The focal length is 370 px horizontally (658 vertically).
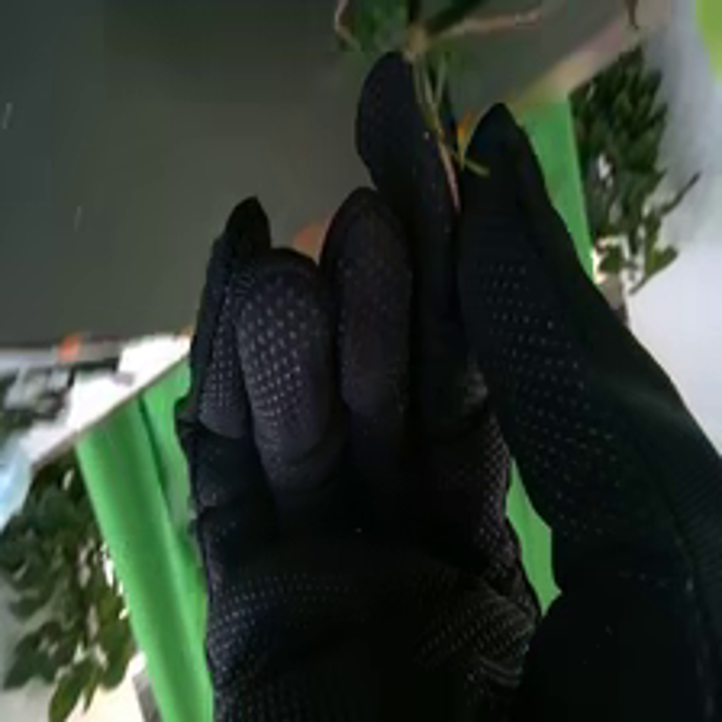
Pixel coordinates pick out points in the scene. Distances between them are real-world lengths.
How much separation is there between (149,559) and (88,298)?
4.993ft

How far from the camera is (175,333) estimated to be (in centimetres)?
32.8

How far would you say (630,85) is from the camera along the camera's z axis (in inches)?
105.84

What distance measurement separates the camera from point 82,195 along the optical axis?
0.133 m

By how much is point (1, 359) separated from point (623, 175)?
3.344 m

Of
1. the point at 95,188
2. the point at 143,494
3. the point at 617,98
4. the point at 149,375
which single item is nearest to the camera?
the point at 95,188

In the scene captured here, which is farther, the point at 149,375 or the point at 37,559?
the point at 37,559

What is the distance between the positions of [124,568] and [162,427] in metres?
0.345

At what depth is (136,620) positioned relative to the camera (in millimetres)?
1436

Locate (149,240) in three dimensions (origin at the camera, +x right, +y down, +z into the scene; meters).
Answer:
(-0.110, -0.034, 0.185)

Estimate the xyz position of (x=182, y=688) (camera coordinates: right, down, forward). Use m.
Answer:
(-0.742, 0.754, 1.468)

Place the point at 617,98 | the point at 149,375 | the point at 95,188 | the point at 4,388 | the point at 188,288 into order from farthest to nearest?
the point at 617,98 → the point at 149,375 → the point at 188,288 → the point at 4,388 → the point at 95,188

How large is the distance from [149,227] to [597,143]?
10.411ft

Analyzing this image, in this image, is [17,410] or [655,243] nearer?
[17,410]

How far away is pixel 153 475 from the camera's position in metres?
1.448

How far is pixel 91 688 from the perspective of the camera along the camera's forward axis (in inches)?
105.90

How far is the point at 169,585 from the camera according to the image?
145.7cm

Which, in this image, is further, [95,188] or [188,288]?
[188,288]

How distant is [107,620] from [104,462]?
1982mm

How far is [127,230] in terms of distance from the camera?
0.167 metres

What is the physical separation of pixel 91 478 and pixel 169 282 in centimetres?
153.5

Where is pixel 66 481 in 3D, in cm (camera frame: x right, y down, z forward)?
(-229.5, 53.3, 277.3)

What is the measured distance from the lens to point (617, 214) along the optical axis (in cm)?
267.4
